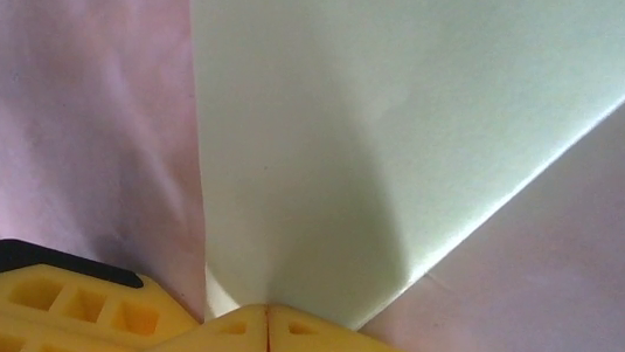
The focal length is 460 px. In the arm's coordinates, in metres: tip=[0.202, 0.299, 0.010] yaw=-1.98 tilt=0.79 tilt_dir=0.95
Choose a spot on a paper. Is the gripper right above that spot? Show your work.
Paper: at (412, 35)
Where the gripper would land: (276, 322)
Offset right in the image ≈ 0.025 m
Offset up in the image ≈ 0.058 m
Image right, in the arm's axes = (cos(yaw), sin(yaw)) = (cos(-1.98), sin(-1.98)) = (-0.398, -0.917)
Image up, in the arm's axes = (-sin(yaw), cos(yaw)) = (0.917, -0.398)
Move = offset right × image right + offset up × image up = 0.025 × (-0.398, -0.917) + 0.058 × (0.917, -0.398) = (0.043, -0.046) m
Target = tip + move = (0.202, 0.299) + (0.043, -0.046) = (0.245, 0.253) m
Distance to move = √(0.043² + (-0.046)²) = 0.063 m
Lined up (within 0.02 m)? 0.063 ≥ 0.02, so no
